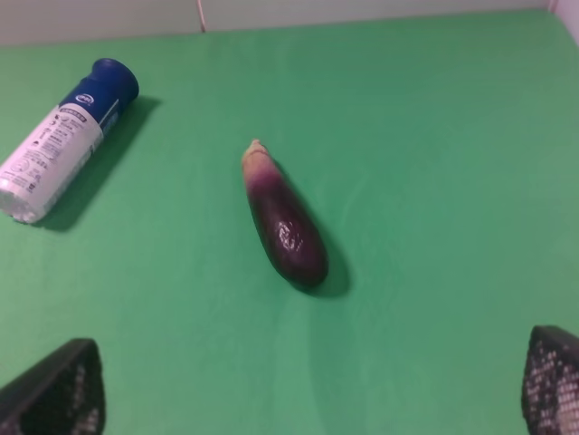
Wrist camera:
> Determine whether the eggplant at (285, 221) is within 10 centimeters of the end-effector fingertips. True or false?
False
